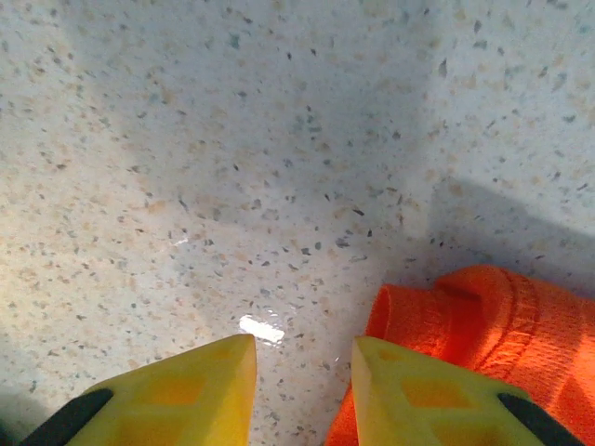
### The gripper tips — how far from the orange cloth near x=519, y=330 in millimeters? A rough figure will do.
55

